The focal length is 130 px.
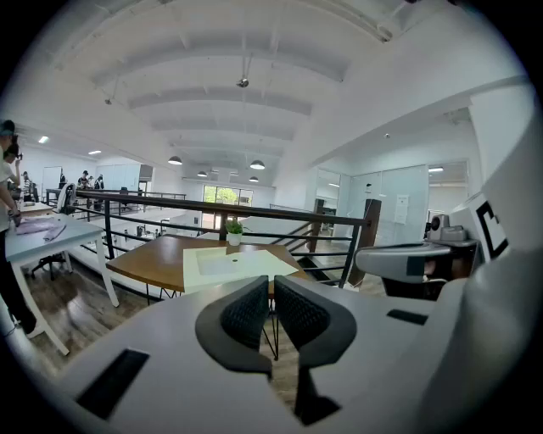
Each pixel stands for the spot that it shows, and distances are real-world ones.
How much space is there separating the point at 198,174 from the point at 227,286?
6856 mm

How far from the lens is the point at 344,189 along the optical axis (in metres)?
3.93

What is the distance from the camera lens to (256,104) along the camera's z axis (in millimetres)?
2698

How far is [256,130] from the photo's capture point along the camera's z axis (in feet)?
12.41

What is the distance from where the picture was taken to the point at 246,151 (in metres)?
4.94

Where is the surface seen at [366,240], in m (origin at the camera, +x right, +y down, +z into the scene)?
(1.168, 0.308, 1.345)

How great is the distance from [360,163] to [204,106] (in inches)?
182.81

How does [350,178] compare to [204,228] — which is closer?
[204,228]

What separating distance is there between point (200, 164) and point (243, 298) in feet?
23.68

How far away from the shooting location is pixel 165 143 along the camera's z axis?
150.15 inches

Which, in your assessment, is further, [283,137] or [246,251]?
[283,137]

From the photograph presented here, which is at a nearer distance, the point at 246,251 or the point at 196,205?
the point at 246,251

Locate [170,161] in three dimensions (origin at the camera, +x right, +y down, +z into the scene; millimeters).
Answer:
(-3291, -1782, 3433)

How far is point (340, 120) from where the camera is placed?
1.82 m

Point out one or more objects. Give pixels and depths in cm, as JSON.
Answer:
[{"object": "folder", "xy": [254, 264], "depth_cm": 66.2}]

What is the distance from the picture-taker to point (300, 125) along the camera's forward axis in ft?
11.22

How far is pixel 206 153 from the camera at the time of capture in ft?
16.75

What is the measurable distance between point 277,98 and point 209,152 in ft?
12.41
